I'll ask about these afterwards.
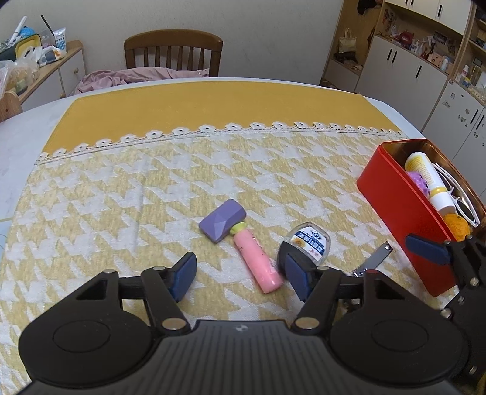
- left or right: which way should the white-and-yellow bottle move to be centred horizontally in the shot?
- Left
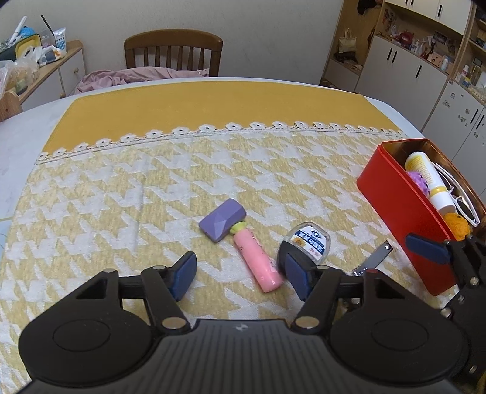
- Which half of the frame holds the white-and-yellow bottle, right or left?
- Right
